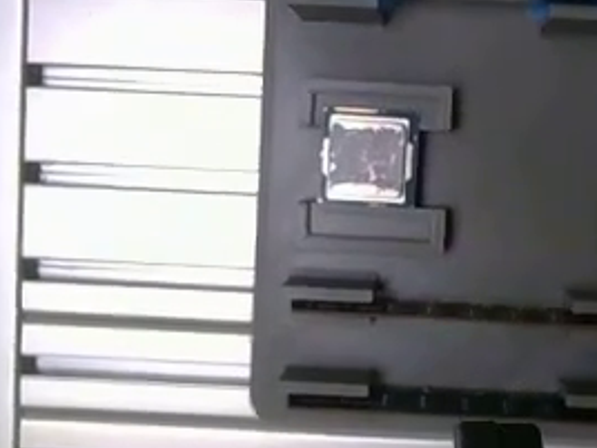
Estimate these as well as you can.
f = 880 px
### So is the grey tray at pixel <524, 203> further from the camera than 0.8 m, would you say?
No.

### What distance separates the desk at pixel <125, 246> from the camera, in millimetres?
About 372 mm.

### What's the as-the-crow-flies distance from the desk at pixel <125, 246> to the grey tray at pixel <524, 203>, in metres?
roughly 0.162 m

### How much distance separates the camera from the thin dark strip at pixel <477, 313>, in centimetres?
I'd estimate 34.1 cm.

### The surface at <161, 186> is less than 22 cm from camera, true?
No.

